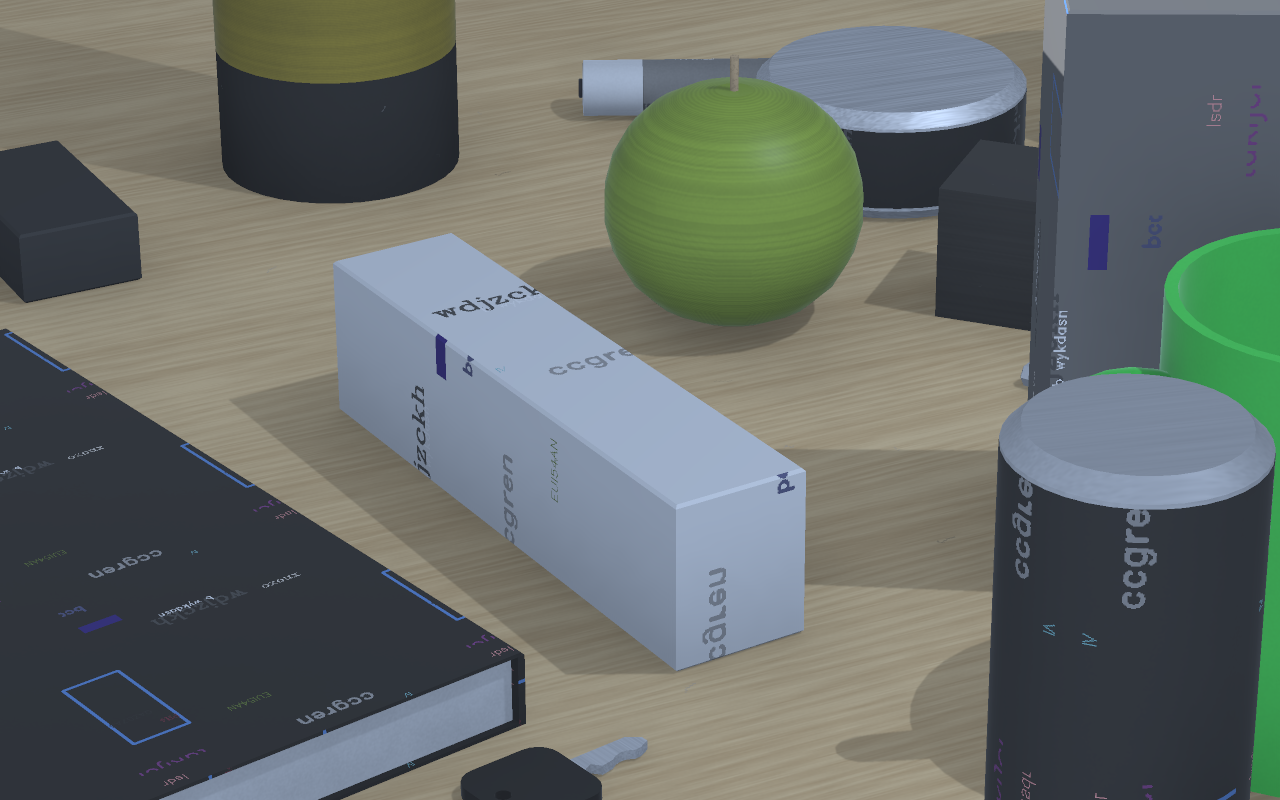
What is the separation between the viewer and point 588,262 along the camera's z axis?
3.701 feet

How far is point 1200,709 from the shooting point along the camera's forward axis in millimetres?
723

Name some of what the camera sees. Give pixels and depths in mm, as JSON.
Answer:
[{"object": "can", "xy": [906, 104], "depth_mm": 1148}]

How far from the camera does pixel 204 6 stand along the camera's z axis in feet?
4.379

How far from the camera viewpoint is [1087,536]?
70.6 centimetres

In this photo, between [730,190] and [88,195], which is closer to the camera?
[730,190]

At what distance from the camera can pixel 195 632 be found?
0.884 m

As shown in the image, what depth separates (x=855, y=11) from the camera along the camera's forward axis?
1.326m

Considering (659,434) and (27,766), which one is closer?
(27,766)

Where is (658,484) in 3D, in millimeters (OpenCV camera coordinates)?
(4, 20, 895)

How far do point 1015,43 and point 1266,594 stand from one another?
0.493 m

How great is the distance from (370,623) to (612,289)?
0.245 metres

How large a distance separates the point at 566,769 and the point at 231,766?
0.260 feet

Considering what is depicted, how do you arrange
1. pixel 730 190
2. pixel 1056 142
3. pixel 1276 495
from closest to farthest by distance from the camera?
pixel 1276 495 < pixel 1056 142 < pixel 730 190

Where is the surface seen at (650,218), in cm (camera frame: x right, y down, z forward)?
(0.3, -5.1, 105.3)

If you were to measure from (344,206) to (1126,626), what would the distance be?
503 millimetres

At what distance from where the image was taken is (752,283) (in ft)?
3.453

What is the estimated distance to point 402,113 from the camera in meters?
1.165
